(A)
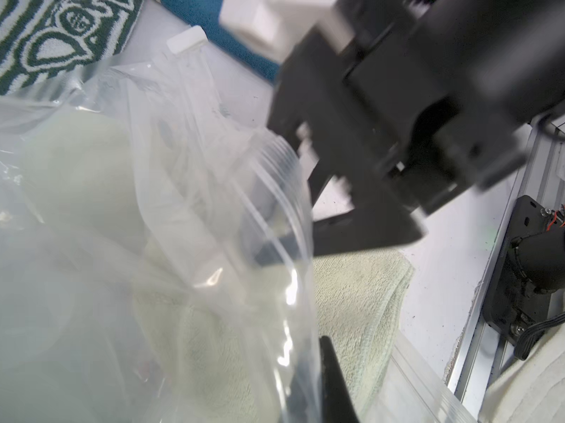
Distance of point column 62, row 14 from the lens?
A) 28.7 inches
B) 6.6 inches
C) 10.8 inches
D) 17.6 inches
C)
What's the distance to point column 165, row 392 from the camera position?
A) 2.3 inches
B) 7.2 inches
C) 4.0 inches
B)
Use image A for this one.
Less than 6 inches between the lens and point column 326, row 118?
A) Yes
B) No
A)
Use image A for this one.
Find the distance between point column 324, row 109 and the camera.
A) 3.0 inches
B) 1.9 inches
A)
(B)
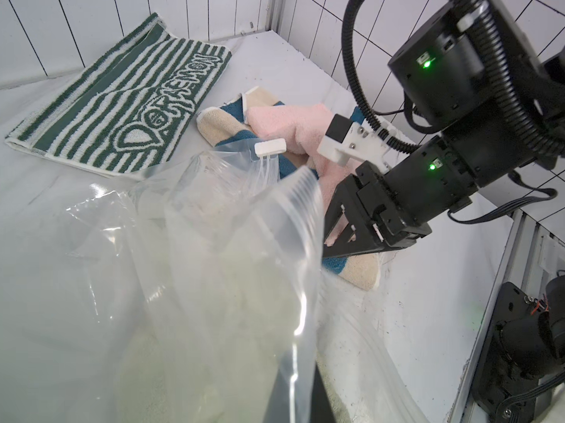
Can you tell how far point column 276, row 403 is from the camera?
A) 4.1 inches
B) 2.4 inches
B)
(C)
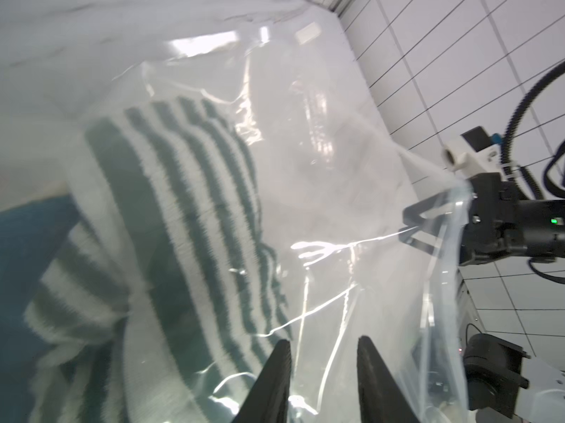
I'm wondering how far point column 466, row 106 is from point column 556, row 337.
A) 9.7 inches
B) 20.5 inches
B)
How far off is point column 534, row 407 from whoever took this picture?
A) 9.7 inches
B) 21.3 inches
A)
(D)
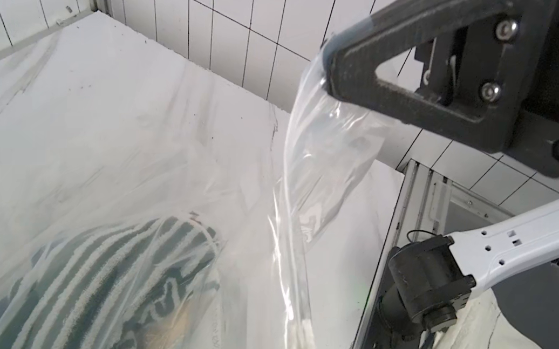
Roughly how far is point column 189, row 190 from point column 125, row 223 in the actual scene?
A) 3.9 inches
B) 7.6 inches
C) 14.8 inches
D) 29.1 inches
A)
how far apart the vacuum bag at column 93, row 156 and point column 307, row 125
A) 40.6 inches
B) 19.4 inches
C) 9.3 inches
B)
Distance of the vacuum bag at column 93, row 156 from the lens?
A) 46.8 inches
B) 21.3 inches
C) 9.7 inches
B)
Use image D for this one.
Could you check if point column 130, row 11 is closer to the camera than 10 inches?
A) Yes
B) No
B)
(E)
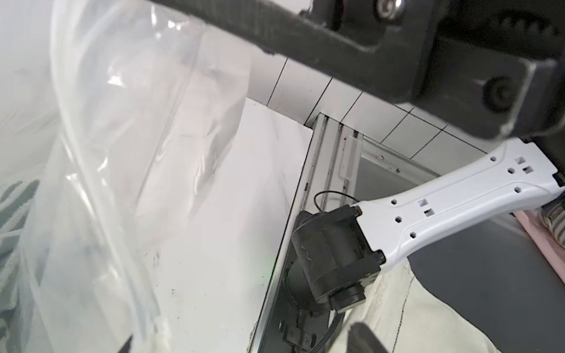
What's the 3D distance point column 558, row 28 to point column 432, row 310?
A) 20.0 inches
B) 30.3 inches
A)
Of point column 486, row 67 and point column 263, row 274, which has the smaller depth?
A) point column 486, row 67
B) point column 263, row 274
A)
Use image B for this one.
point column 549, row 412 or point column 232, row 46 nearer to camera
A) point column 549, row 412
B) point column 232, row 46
A)
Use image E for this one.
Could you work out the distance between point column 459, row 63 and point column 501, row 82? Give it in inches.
0.4 inches
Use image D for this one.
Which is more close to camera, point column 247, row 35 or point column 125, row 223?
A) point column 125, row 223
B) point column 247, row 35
A)
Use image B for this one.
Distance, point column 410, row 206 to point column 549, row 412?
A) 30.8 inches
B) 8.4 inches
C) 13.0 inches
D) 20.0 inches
C)
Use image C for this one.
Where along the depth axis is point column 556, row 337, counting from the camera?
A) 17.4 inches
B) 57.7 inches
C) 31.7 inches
A)
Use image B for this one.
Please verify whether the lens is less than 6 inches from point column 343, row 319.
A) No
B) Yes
A)
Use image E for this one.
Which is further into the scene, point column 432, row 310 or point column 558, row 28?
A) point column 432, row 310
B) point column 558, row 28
A)
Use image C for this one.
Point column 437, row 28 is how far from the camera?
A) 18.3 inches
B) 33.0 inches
A)
